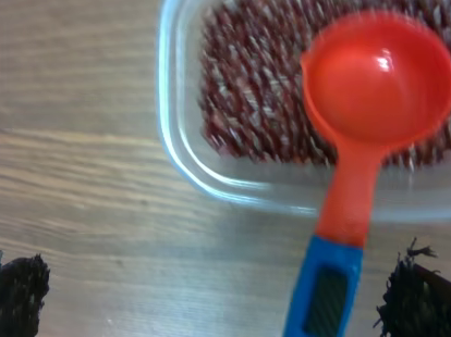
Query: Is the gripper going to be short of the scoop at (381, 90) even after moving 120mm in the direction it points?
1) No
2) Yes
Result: 1)
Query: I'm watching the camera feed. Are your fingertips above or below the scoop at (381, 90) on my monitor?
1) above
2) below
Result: 2)
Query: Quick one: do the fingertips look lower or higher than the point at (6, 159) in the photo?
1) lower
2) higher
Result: 1)
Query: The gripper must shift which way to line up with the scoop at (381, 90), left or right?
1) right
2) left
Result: 1)
